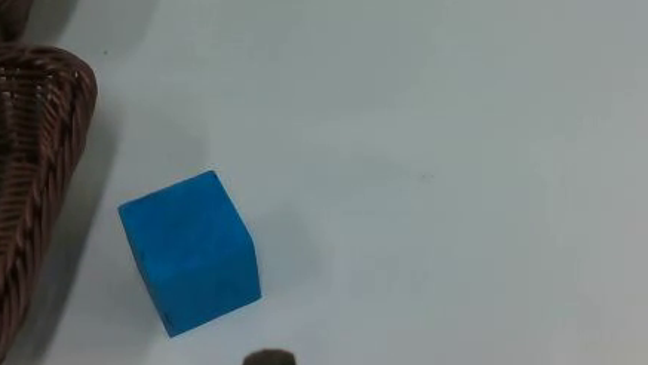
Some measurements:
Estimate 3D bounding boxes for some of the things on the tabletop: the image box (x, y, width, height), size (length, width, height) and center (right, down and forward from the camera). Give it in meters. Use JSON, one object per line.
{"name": "blue cube", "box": [119, 171, 142, 166], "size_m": [0.050, 0.050, 0.050], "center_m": [-0.063, 0.037, 0.435]}

